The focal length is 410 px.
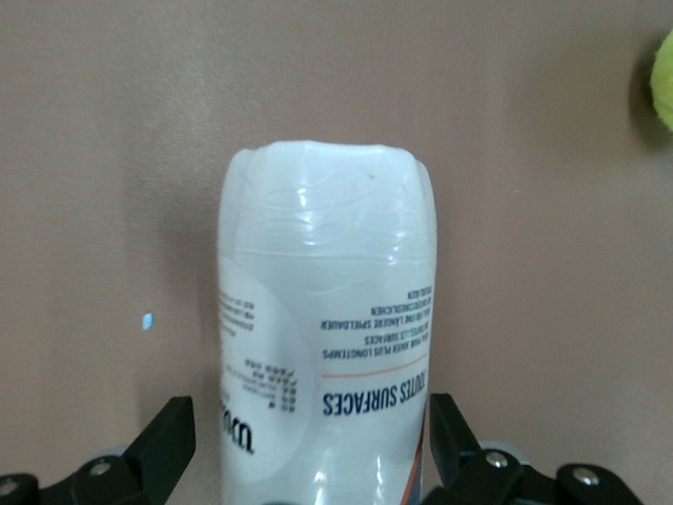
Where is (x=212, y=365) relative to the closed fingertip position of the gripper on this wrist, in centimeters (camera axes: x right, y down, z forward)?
(-4.4, -1.1, 1.4)

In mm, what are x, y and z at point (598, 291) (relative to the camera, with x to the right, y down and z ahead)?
(132, 19, 204)

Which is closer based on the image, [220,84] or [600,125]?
[220,84]

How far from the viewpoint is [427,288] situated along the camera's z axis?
0.416ft

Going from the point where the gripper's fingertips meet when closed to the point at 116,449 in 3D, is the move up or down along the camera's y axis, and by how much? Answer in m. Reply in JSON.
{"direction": "down", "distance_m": 0.024}

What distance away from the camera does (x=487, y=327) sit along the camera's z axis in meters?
0.196

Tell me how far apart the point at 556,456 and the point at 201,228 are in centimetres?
21.1

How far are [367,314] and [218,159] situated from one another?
0.322 feet

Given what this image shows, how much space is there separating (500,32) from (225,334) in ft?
0.574

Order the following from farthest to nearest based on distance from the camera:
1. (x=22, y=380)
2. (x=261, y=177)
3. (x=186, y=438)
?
(x=22, y=380)
(x=186, y=438)
(x=261, y=177)

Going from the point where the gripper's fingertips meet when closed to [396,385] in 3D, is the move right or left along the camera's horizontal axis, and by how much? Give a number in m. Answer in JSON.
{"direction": "right", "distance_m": 0.028}

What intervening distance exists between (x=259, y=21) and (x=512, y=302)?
6.70 inches

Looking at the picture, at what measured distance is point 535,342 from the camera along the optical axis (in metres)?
0.202

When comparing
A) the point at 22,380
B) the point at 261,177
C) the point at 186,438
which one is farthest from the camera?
the point at 22,380

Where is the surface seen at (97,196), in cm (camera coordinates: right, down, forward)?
(-9.8, -2.3, 16.3)

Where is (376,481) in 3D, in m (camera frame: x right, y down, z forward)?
(0.011, 0.067, 0.119)

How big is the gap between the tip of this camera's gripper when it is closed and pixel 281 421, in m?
0.050

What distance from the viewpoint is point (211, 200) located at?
0.170 m

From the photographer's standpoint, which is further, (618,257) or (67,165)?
(618,257)

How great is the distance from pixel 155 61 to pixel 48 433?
0.160 m

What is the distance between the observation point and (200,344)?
0.176 meters

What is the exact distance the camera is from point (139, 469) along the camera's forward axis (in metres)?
0.112

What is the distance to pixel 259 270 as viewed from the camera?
0.380 feet

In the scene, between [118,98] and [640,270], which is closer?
[118,98]

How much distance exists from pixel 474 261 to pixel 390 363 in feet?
0.306

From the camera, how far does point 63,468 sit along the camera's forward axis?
0.172 meters

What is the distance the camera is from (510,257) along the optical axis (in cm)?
19.5
